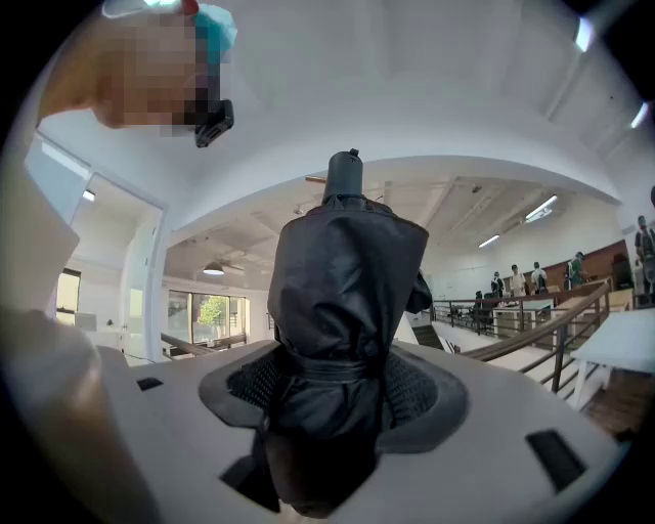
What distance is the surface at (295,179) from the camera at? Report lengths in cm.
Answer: 107.5 cm
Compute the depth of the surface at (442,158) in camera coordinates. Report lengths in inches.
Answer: 35.8 in
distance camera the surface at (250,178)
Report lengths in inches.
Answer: 44.8 in
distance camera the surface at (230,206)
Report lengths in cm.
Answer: 121.5 cm
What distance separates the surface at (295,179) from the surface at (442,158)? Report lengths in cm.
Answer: 116.1 cm
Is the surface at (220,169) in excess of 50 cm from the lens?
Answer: yes
